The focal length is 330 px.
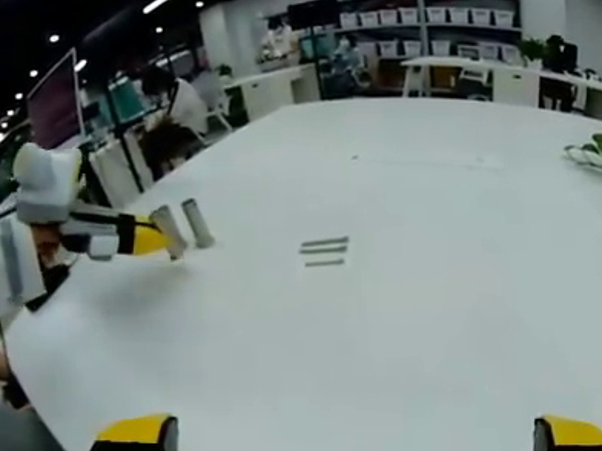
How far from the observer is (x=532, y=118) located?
69.9cm

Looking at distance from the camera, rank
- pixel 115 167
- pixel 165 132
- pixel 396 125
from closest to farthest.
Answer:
pixel 396 125, pixel 115 167, pixel 165 132

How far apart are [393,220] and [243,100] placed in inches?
139.57

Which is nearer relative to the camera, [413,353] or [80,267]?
[413,353]

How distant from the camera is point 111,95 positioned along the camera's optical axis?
5.307 feet

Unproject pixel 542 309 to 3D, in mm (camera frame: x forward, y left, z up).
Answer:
(216, -206, -65)

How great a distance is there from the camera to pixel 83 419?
219mm

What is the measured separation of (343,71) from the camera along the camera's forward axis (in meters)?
4.044

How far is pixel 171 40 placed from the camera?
500.4 centimetres

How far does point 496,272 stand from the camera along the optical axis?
26.7cm

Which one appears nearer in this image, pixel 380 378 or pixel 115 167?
pixel 380 378

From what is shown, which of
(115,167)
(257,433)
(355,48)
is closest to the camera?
(257,433)

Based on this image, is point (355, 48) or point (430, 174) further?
point (355, 48)

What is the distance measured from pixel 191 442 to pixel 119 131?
6.561 feet

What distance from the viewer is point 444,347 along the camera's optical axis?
21.5cm

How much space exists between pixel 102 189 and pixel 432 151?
3.024 ft

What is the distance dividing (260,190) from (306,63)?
13.188ft

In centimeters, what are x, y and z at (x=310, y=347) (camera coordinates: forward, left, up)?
(24.6, -0.7, -9.6)

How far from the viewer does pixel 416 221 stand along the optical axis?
14.36 inches

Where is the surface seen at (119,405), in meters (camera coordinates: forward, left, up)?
(0.229, 0.172, -0.151)

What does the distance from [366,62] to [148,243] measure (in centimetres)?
522.3

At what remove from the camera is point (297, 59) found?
4200 mm

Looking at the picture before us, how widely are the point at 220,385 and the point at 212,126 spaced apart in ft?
8.089
